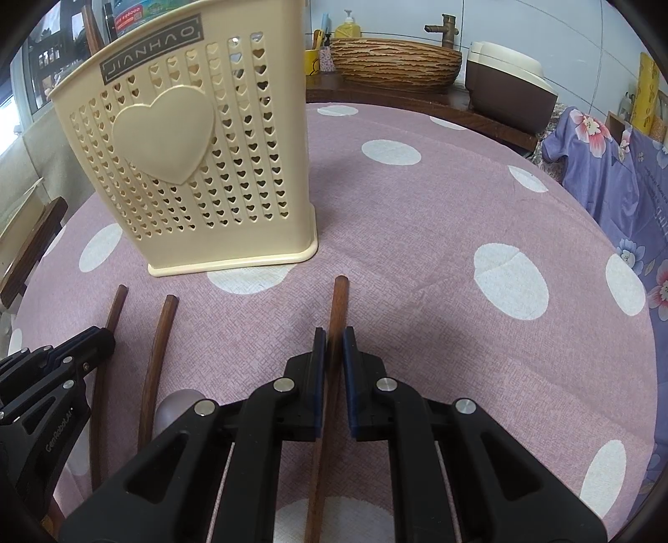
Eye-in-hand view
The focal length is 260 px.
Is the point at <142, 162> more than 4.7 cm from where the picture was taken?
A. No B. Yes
B. Yes
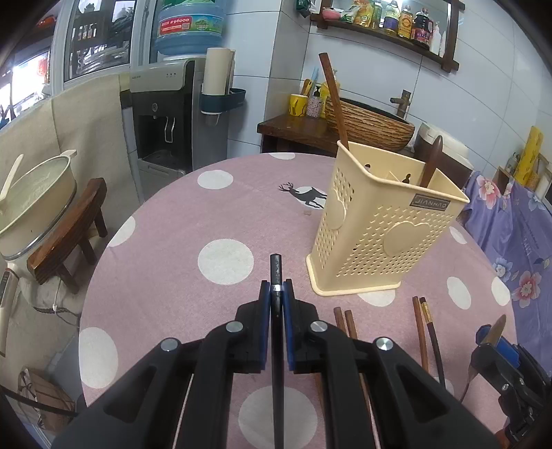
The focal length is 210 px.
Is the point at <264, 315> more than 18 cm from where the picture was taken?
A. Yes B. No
B. No
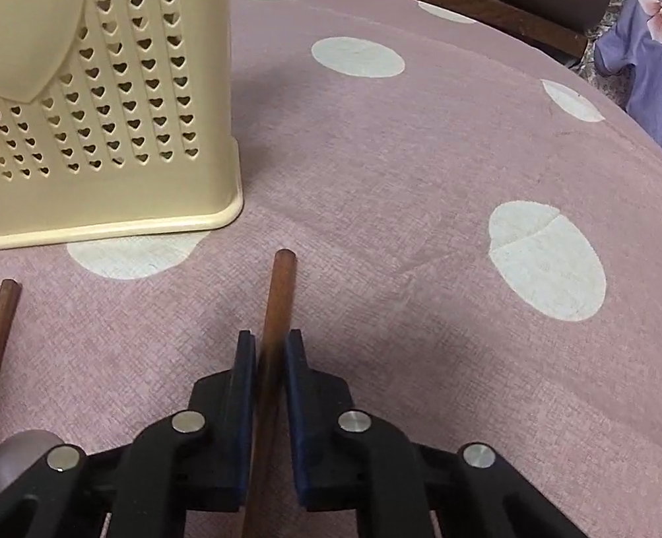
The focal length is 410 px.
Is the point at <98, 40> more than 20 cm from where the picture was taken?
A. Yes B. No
B. No
